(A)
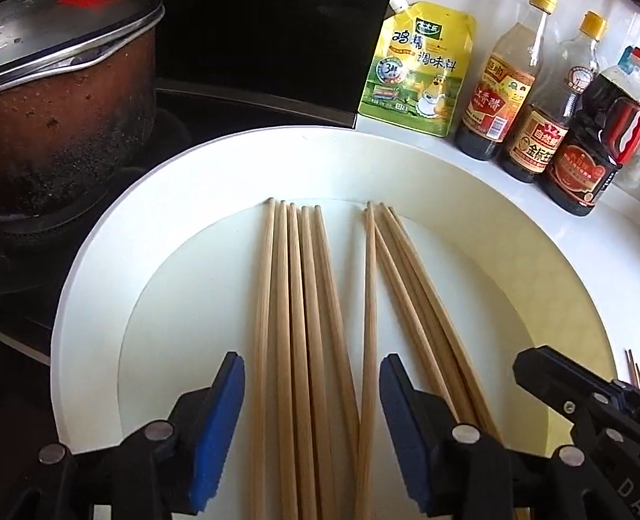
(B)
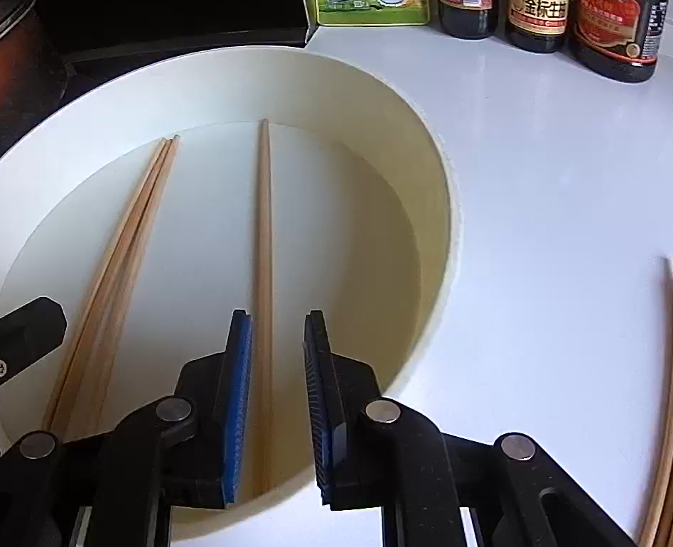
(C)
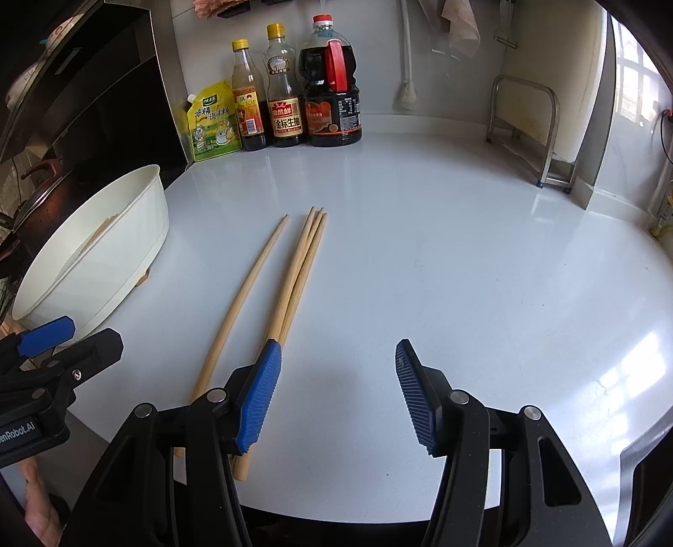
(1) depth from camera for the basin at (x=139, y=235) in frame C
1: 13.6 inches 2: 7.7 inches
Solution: 2: 7.7 inches
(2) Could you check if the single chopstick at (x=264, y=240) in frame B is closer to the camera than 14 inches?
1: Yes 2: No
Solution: 1: Yes
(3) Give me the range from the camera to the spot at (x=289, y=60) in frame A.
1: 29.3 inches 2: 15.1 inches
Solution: 2: 15.1 inches
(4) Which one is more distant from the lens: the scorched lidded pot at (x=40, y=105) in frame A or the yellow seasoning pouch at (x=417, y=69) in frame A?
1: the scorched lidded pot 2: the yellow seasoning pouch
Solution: 2: the yellow seasoning pouch
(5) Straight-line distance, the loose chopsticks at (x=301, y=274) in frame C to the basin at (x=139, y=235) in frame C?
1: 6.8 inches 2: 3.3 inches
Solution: 1: 6.8 inches
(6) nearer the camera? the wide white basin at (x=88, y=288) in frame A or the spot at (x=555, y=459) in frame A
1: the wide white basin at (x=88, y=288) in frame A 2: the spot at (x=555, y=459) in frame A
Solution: 2: the spot at (x=555, y=459) in frame A
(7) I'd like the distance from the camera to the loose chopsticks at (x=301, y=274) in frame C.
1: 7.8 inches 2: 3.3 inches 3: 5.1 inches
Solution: 1: 7.8 inches
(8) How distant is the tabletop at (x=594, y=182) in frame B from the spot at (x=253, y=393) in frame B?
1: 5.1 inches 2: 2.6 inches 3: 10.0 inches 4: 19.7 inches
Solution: 3: 10.0 inches
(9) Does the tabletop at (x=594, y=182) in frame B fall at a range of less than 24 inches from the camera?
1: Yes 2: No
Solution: 1: Yes
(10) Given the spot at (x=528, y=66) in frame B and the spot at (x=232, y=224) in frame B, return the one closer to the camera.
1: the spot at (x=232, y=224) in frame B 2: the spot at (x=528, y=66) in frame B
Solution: 1: the spot at (x=232, y=224) in frame B
